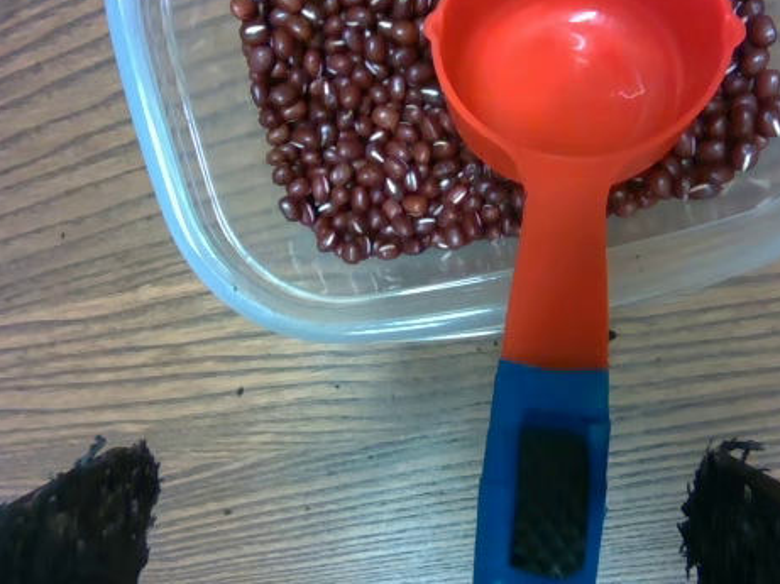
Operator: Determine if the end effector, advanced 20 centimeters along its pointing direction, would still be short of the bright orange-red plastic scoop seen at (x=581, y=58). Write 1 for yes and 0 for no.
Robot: 0
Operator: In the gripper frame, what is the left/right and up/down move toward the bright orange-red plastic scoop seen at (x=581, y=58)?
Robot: Right: 3.8 centimeters; up: 6.4 centimeters.
